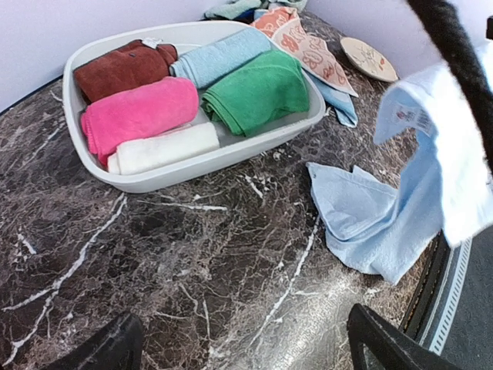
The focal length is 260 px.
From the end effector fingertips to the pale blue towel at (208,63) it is thirty-nine centimetres.
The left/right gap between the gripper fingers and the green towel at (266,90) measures three centimetres to the right.
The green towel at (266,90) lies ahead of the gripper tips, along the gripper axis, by thirty-three centimetres.
